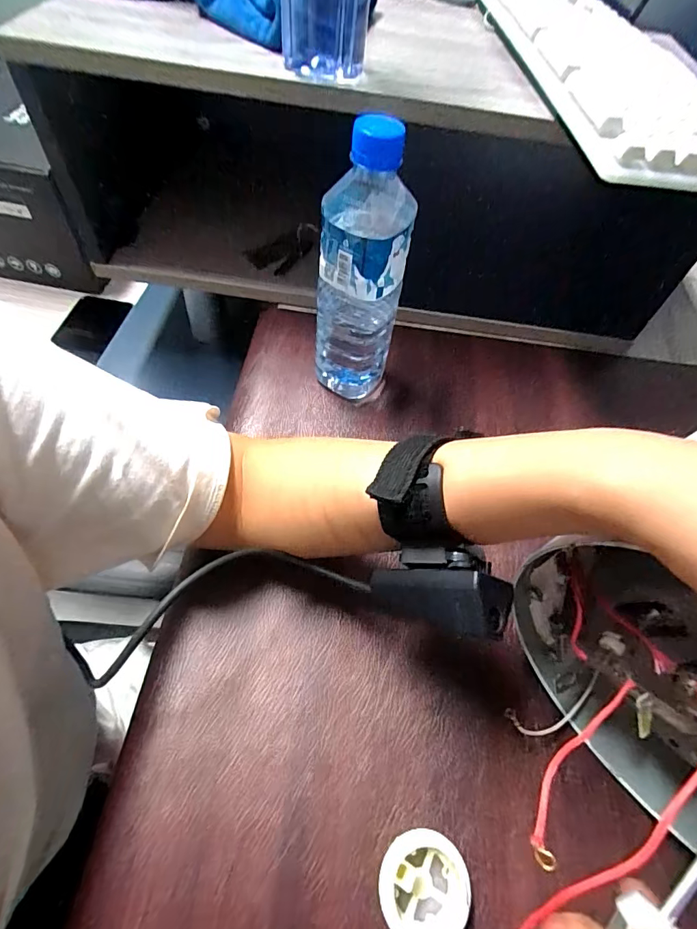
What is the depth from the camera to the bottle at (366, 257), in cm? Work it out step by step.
Edge pixels: (373, 113), (358, 401)
Real span across the view ≈ 22.9 cm
Span in pixels = √((373 - 358)² + (401 - 113)²) = 288 px
Focal length ≈ 450 px
Distance = focal length × real span / span in pixels = 450 × 22.9 / 288 = 35.8 cm
